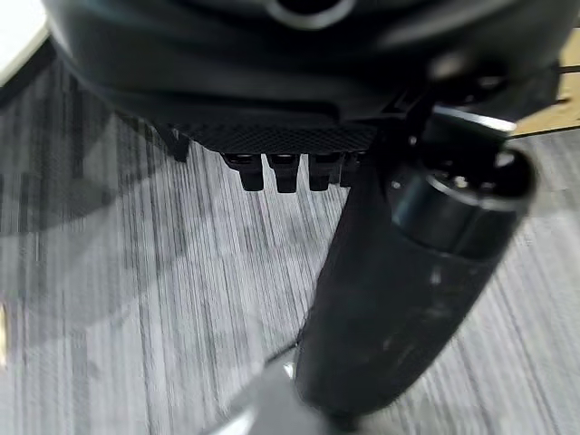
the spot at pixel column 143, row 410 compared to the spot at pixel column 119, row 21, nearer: The spot at pixel column 119, row 21.
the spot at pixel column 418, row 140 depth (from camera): 0.05 metres.
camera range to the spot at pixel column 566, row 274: 0.76 metres.
